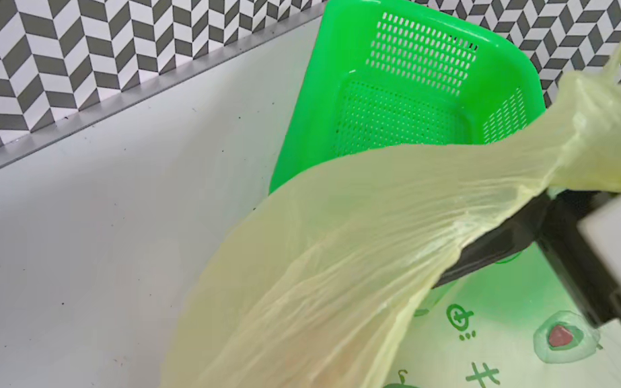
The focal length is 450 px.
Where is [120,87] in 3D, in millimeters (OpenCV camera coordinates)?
(-207, -109, 500)

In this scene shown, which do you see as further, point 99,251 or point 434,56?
point 434,56

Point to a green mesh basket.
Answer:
(408, 84)

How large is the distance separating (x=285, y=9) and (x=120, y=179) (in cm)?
32.8

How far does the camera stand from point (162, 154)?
1.556 feet

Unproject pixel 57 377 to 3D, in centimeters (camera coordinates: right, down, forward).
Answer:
(-18.8, 12.8, 34.5)

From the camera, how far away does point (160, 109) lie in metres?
0.51

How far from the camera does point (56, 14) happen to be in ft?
1.30

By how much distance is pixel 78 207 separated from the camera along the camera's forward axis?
423 millimetres

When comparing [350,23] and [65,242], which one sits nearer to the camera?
[65,242]

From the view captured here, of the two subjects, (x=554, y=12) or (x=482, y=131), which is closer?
(x=482, y=131)

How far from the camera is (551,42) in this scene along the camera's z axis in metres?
0.66

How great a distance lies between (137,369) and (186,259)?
0.10m

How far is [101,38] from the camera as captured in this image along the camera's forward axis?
0.44 meters

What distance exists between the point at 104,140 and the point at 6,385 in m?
0.22

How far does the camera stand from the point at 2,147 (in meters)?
0.44

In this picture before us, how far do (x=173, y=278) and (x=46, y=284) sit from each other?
100mm

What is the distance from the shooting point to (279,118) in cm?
54.3
